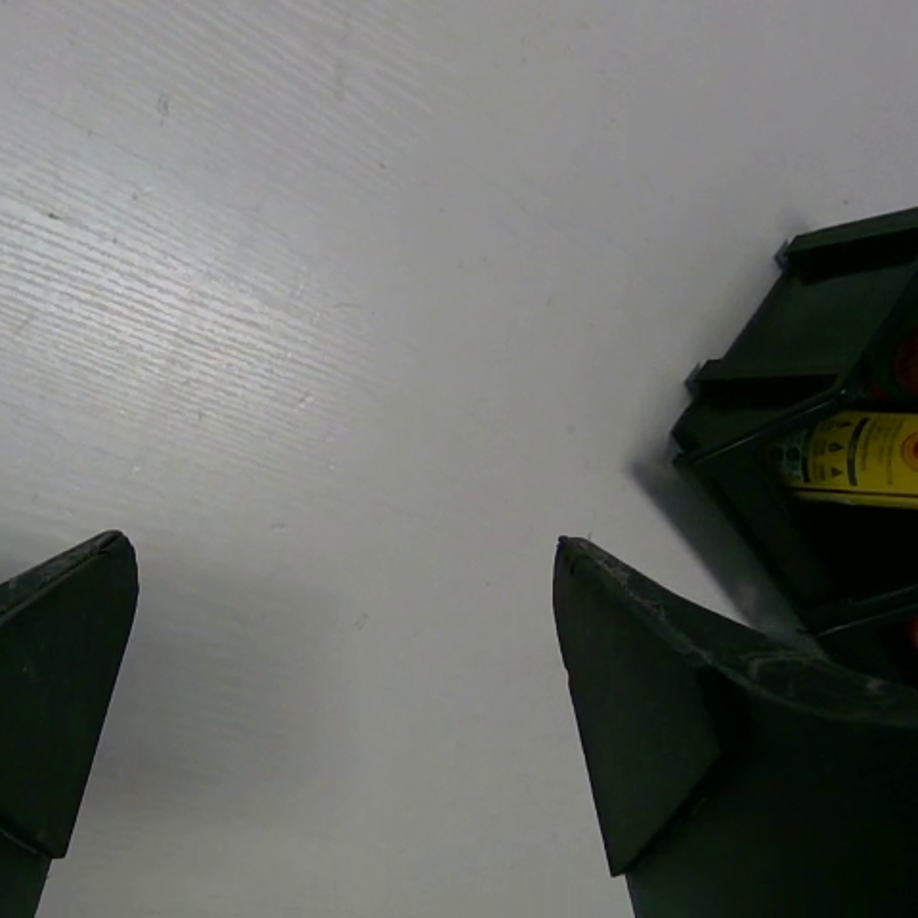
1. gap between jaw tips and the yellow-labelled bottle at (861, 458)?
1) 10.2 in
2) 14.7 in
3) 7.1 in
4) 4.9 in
1
